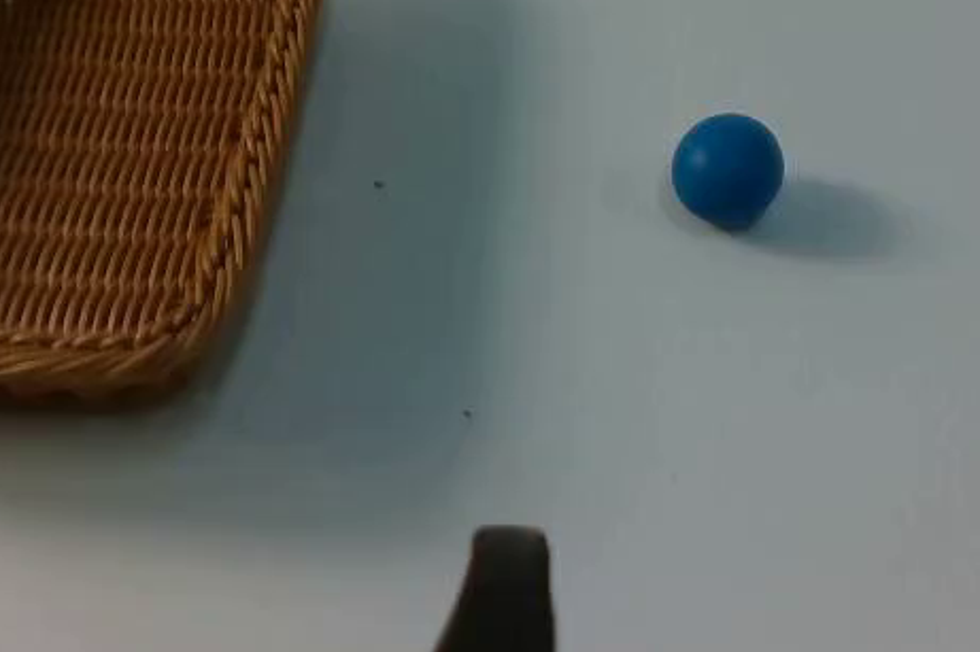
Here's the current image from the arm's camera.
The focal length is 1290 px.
To grasp the small blue ball, what opening width is needed? Answer in cm. Leave out the unit.
Answer: 4.3
How far away from the viewer does the small blue ball sit? Answer in cm. Leave out the unit.
Answer: 49.4
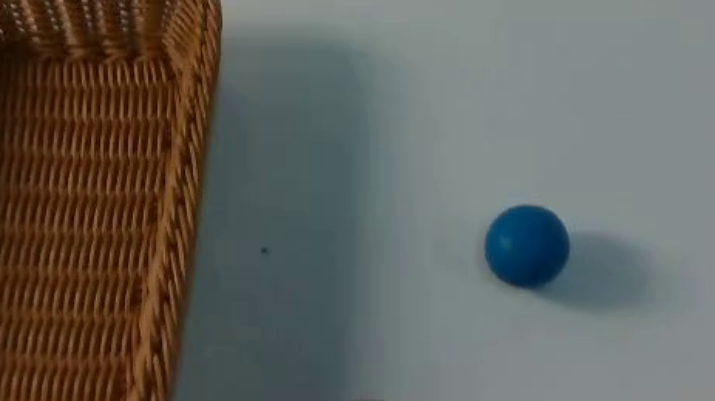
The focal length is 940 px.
To grasp the ball, what opening width is needed? Answer in cm. Leave out the unit.
Answer: 4.4
How far away from the viewer does the ball sit? Answer in cm. Leave out the unit.
Answer: 47.7
